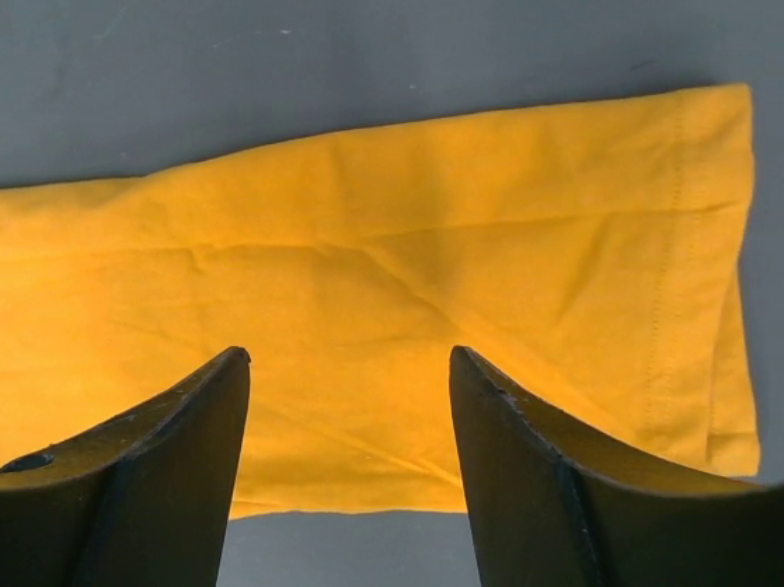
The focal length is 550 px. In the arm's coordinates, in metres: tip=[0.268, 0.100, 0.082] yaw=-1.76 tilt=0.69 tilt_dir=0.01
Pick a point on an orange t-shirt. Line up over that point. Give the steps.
Orange t-shirt: pixel (403, 251)
Going straight down, the gripper lands at: (375, 304)
Gap right in the picture ≈ 0.009 m
Gap up in the picture ≈ 0.021 m
Picture right, in the arm's axes = (cos(yaw), sin(yaw)) = (cos(-1.76), sin(-1.76)) = (-0.188, -0.982)
Picture up, in the arm's axes = (-sin(yaw), cos(yaw)) = (0.982, -0.188)
Move = gap right * picture right + gap up * picture up = 0.009 * (-0.188, -0.982) + 0.021 * (0.982, -0.188) = (0.019, -0.013) m
Goal = tip + move = (0.268, 0.100) + (0.019, -0.013) = (0.287, 0.087) m
Length of the move = sqrt(0.019^2 + (-0.013)^2) = 0.023 m
Lined up before the move (within 0.02 m)? 0.023 >= 0.02, so no
